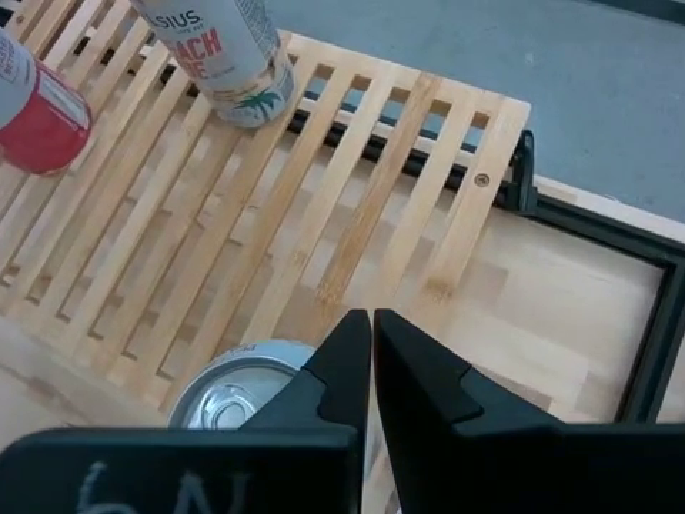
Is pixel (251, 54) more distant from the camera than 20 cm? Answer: yes
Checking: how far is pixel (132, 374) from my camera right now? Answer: about 27.0 cm
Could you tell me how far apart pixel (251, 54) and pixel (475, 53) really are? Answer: about 135.8 cm
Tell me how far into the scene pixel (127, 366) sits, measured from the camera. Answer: about 27.1 cm
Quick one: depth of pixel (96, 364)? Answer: about 27.5 cm
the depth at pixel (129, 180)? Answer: about 30.2 cm
